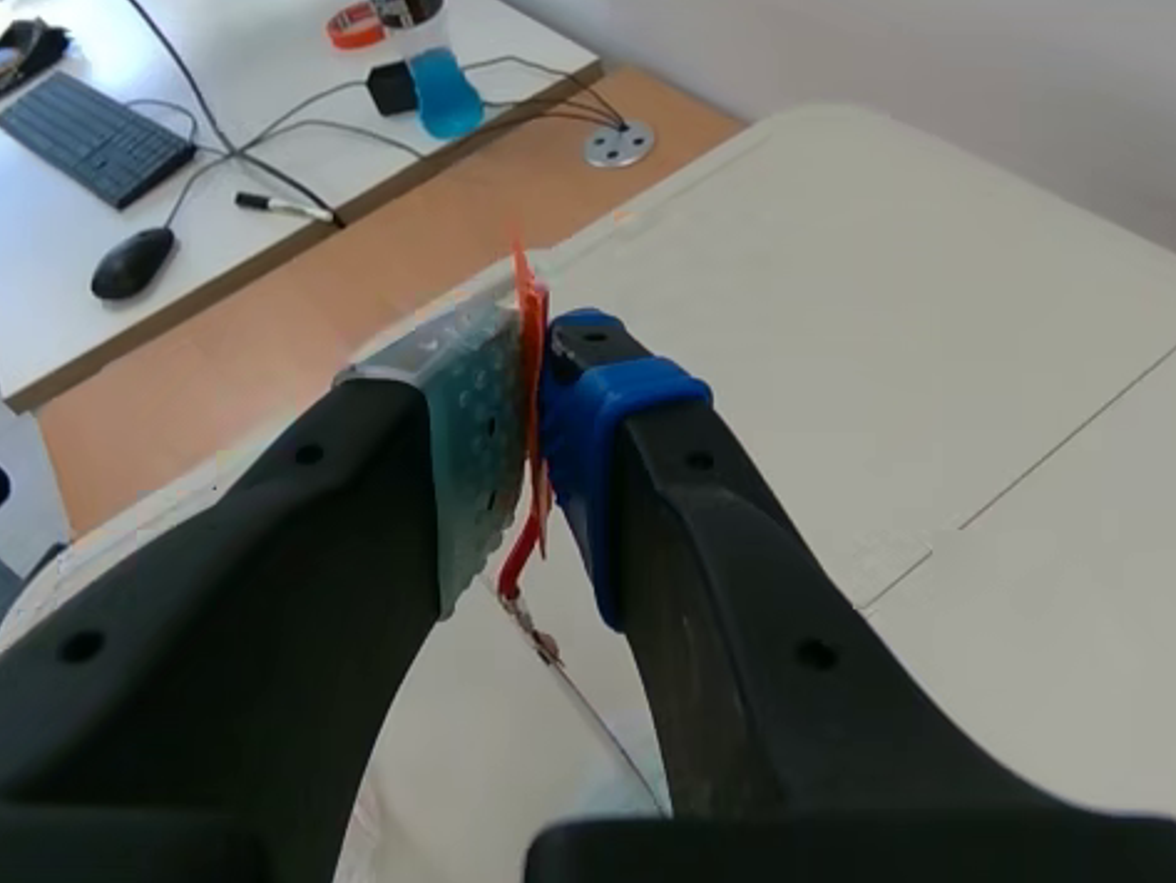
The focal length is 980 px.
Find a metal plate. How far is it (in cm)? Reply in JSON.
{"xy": [610, 145], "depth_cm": 97.8}
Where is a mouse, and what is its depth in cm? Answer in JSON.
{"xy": [130, 267], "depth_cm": 96.6}
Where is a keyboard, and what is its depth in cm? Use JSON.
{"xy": [113, 150], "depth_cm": 115.5}
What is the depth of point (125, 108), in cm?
122.3
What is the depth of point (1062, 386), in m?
0.418
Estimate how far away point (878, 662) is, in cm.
6.5
